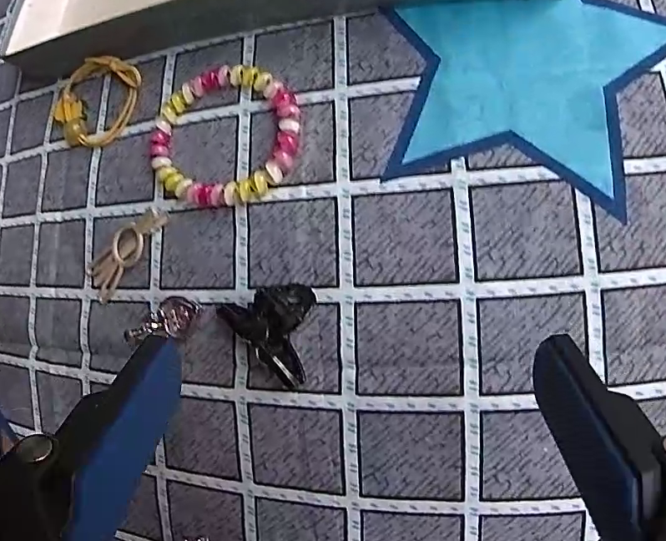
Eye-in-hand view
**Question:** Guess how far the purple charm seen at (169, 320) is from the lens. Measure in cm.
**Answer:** About 20.4 cm

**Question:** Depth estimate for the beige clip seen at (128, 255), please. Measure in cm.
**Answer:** About 21.8 cm

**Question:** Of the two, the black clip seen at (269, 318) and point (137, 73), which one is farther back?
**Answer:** Point (137, 73)

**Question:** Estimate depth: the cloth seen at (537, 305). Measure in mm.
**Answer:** About 163 mm

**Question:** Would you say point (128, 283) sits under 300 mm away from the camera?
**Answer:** Yes

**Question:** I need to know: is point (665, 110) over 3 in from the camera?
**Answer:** Yes

